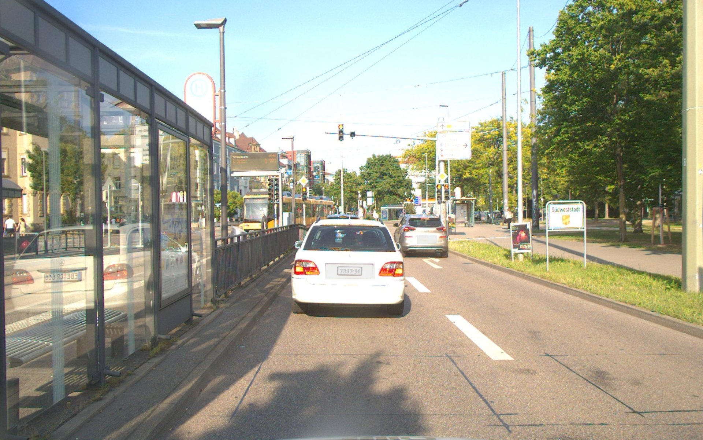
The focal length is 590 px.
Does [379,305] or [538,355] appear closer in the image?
[538,355]

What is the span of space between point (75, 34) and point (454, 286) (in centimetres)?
1056

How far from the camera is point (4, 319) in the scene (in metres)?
3.14

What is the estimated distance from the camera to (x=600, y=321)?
895 centimetres

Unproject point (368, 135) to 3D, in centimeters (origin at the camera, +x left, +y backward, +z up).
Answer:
(-60, -3116, 405)

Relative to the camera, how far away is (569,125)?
2684 centimetres

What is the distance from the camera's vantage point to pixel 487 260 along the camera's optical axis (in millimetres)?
20077

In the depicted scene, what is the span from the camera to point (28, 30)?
3566mm

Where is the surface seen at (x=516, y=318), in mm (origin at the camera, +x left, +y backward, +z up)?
(-2486, -9263, -1520)

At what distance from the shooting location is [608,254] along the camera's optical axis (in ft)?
62.8

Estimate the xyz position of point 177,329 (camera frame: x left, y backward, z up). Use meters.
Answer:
(2.02, -6.62, -1.20)

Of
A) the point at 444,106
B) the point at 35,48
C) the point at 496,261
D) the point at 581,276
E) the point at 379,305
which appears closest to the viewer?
the point at 35,48

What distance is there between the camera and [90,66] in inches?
176

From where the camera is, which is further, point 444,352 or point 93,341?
point 444,352

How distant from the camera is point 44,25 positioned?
378cm

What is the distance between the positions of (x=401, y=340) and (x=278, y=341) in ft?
5.13

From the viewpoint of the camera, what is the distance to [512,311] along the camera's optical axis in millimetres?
9932

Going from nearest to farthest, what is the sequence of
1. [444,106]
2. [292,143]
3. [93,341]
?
[93,341] < [292,143] < [444,106]

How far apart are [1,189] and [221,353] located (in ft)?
12.0

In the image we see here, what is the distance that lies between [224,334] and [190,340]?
0.62 meters

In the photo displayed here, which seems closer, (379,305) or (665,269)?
(379,305)

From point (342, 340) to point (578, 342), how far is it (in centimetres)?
296

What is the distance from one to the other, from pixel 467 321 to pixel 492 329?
2.32 ft
